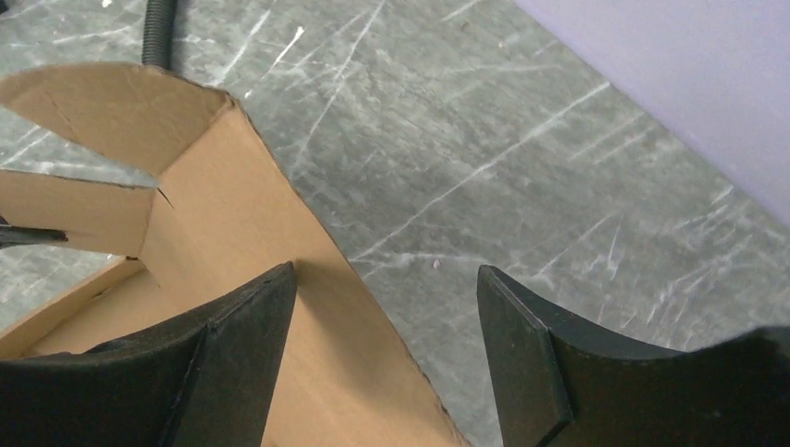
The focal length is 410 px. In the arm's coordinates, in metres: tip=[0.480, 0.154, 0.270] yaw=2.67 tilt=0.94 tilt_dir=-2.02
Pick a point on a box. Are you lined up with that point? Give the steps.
Box: at (201, 232)
Going straight down, the gripper lands at: (405, 257)
Gap right in the picture ~ -0.077 m
Gap up in the picture ~ 0.016 m
Picture right, in the arm's axes = (cos(yaw), sin(yaw)) = (cos(2.67), sin(2.67)) = (-0.891, 0.454)
Picture up, in the arm's axes = (-sin(yaw), cos(yaw)) = (-0.454, -0.891)
Move = gap right * picture right + gap up * picture up = -0.077 * (-0.891, 0.454) + 0.016 * (-0.454, -0.891) = (0.061, -0.049) m
Target = tip + move = (0.480, 0.154) + (0.061, -0.049) = (0.541, 0.105) m
Distance to move = sqrt(0.061**2 + (-0.049)**2) = 0.078 m
Lined up (within 0.02 m)? 0.078 >= 0.02, so no
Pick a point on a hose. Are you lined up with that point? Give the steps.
Hose: at (160, 23)
Going straight down, the gripper lands at: (405, 257)
Gap right in the picture ~ -0.242 m
Gap up in the picture ~ 0.230 m
Picture right, in the arm's axes = (cos(yaw), sin(yaw)) = (cos(2.67), sin(2.67)) = (-0.891, 0.454)
Picture up, in the arm's axes = (-sin(yaw), cos(yaw)) = (-0.454, -0.891)
Move = gap right * picture right + gap up * picture up = -0.242 * (-0.891, 0.454) + 0.230 * (-0.454, -0.891) = (0.111, -0.315) m
Target = tip + move = (0.480, 0.154) + (0.111, -0.315) = (0.591, -0.161) m
Distance to move = sqrt(0.111**2 + (-0.315)**2) = 0.334 m
Lined up (within 0.02 m)? 0.334 >= 0.02, so no
